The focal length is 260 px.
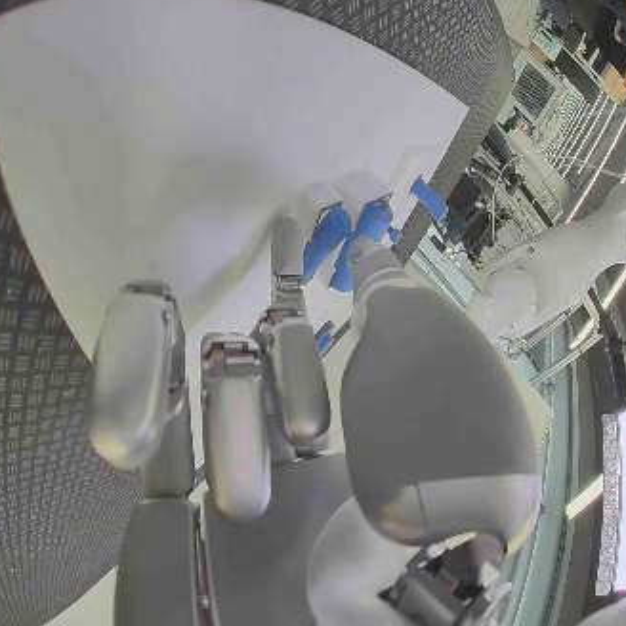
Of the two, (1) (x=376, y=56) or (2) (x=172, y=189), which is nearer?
(2) (x=172, y=189)

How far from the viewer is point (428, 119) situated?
177mm

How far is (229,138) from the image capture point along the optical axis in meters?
0.077

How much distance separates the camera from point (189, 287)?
0.352 feet

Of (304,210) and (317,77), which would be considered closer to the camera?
(317,77)

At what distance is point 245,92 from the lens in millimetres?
69

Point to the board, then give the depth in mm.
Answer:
[174, 134], 62 mm

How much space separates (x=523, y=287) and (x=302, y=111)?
366mm

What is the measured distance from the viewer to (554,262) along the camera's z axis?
0.273m

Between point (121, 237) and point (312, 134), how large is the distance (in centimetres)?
8.3

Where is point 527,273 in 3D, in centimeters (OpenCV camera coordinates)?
(31.2, -4.4, 29.1)

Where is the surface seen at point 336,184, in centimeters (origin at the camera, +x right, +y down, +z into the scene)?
(1.3, -6.1, 14.3)

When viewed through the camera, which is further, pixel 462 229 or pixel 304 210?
pixel 462 229

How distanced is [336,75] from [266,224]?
0.208 ft

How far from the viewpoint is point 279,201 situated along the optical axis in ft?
0.384

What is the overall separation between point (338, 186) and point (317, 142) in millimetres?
37

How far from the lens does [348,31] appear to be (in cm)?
7.9

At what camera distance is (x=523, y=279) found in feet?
0.951
